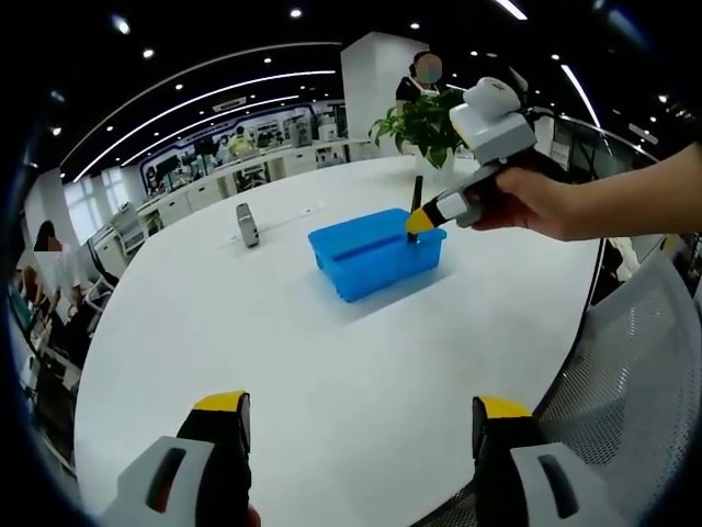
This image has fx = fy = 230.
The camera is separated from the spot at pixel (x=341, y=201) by 58 cm.
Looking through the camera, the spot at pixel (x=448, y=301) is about 27 cm away.
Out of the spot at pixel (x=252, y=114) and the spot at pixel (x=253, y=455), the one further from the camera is the spot at pixel (x=252, y=114).
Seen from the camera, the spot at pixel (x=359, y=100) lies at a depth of 234 cm.
